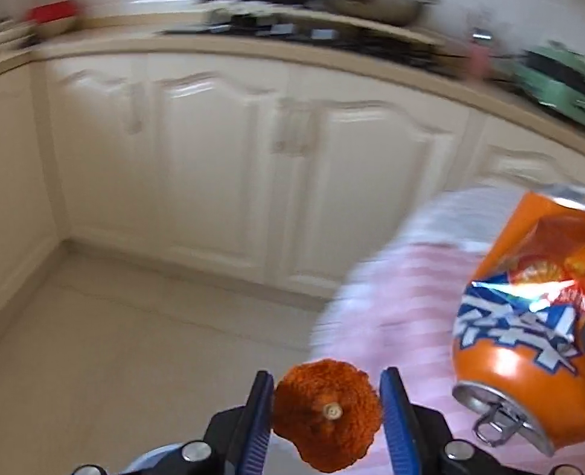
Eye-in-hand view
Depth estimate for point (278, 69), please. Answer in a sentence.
Along the camera's viewing axis, point (278, 69) is 78.0 centimetres out.
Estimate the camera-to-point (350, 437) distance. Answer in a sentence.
Along the camera's viewing axis, point (350, 437) is 10.3 centimetres out.
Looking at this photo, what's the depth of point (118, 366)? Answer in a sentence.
From where the picture was taken, point (118, 366) is about 94.0 centimetres away.
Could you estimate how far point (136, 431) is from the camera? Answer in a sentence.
Point (136, 431) lies at roughly 78.9 centimetres from the camera.
